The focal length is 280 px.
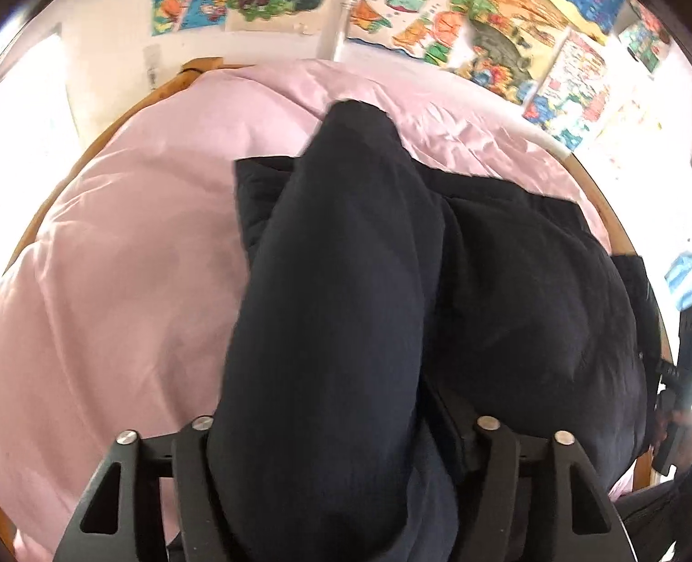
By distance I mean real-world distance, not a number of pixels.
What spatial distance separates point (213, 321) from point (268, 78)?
0.469 metres

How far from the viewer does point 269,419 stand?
2.41 inches

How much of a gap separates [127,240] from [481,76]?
2.691ft

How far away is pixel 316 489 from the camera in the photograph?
5.5 centimetres

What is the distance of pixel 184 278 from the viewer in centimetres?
17.7

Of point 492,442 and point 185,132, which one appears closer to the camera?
point 492,442

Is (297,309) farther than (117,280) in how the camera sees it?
No

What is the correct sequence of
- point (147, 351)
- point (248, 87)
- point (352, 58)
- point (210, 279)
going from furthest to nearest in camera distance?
point (352, 58) → point (248, 87) → point (210, 279) → point (147, 351)

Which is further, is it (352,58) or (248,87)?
(352,58)

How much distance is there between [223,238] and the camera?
203mm

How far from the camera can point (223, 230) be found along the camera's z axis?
20.7cm

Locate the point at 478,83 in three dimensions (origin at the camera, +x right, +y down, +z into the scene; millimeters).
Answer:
(349, -537, 558)

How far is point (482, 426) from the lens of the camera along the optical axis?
0.069 metres

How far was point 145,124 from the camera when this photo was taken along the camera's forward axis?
24.1 cm

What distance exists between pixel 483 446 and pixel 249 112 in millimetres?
428

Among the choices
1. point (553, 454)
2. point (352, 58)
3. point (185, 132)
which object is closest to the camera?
point (553, 454)

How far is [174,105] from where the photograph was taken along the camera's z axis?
28.4 centimetres

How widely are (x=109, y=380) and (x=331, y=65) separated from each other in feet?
2.156

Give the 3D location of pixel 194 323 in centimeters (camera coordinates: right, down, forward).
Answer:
(-9.8, 2.6, 16.2)

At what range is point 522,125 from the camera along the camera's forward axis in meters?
0.630

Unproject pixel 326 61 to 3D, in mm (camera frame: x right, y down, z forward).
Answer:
(-44, -507, 503)
